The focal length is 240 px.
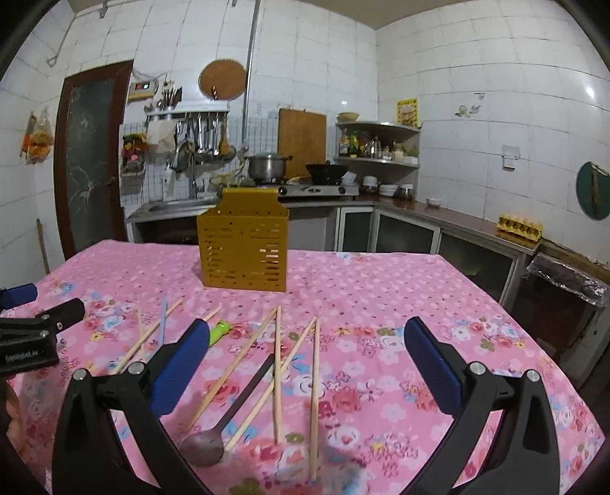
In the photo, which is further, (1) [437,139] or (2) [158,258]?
(1) [437,139]

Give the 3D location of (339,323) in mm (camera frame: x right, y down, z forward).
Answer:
(48, 105, 322)

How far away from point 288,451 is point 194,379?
12.6cm

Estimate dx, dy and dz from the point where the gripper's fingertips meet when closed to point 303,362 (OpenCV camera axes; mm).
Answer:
(-4, 94, 120)

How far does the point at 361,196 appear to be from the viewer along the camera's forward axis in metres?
1.707

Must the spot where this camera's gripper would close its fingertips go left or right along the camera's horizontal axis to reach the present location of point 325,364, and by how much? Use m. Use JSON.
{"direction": "right", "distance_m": 0.021}

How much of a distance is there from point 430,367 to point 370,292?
0.340 metres

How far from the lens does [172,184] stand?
1383mm

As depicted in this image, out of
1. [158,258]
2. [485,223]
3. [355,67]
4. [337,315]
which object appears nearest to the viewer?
[337,315]

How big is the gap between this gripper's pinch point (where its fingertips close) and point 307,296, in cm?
26.1

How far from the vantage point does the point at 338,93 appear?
5.807 feet

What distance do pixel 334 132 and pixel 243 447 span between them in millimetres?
2138

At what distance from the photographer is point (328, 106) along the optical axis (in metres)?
1.773

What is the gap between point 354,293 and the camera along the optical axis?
40.0 centimetres

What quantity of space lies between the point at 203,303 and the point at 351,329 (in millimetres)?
232

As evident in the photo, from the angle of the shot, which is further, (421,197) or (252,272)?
(421,197)

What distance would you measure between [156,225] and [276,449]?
1.197 meters

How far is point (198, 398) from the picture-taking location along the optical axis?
183 mm

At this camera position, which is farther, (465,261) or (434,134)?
(434,134)

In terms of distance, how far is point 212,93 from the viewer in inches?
51.72

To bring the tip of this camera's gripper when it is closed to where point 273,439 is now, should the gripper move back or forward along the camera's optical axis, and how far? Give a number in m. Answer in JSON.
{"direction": "forward", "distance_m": 0.024}

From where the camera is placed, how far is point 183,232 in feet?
3.658

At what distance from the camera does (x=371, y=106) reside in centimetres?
195.6

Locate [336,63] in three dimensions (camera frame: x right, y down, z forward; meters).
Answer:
(0.285, -1.719, 1.648)

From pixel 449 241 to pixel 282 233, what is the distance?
1098 mm

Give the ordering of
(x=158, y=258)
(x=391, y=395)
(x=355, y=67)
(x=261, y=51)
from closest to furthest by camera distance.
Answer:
(x=391, y=395) < (x=158, y=258) < (x=261, y=51) < (x=355, y=67)

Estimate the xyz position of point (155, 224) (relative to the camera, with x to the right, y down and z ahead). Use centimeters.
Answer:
(-77.5, -13.3, 102.7)
